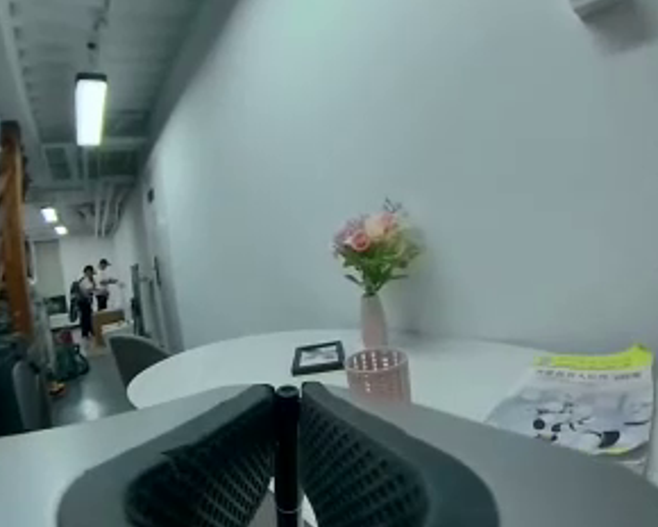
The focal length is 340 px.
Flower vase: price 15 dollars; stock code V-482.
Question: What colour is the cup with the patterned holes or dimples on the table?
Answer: The cup is pink.

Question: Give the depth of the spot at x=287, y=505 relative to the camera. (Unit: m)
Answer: 0.13

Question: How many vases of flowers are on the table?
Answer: There is one vase of flowers on the table.

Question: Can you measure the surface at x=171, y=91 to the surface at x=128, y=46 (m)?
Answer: 0.49

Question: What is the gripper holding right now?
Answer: Nothing

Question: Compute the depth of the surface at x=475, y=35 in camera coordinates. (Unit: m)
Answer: 0.59

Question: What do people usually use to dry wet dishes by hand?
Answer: A dish towel

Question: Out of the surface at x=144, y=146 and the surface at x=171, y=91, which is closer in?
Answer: surface at x=171, y=91

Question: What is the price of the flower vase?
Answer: 15 dollars

